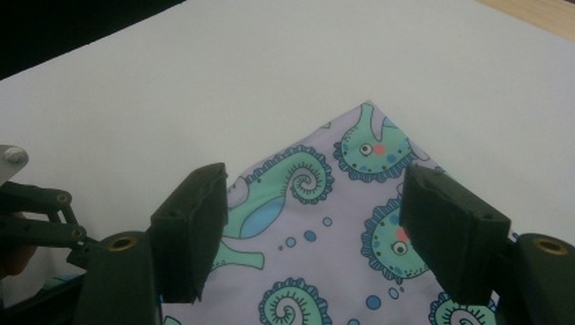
Please tell me the depth of the spot at x=518, y=34 as seen from the camera. Measure in cm.
Answer: Relative to the camera, the spot at x=518, y=34 sits at a depth of 28.3cm.
Is the spot at x=530, y=87 nearer to the point the photo was taken from than the spot at x=143, y=71?
Answer: Yes.
Estimate the true distance between the spot at x=143, y=71 and the spot at x=524, y=138. Measure in cm.
Answer: Measured in 3D, the distance from the spot at x=143, y=71 to the spot at x=524, y=138 is 35.5cm.
Distance of the spot at x=524, y=138 from the lens? Measure in cm.
Answer: The spot at x=524, y=138 appears at a camera distance of 21.8cm.
What is the distance between the spot at x=64, y=126 and the spot at x=121, y=179, measured point to point? Measure in cm.
Answer: In the real scene, the spot at x=64, y=126 and the spot at x=121, y=179 are separated by 10.0cm, point to point.
What's the range from the camera to the spot at x=64, y=126? Measure in cm.
Answer: Relative to the camera, the spot at x=64, y=126 sits at a depth of 28.2cm.
Give an estimate of the distance between the spot at x=87, y=245 and the spot at x=518, y=34. Measure in cm.
Answer: The vector from the spot at x=87, y=245 to the spot at x=518, y=34 has a length of 40.0cm.
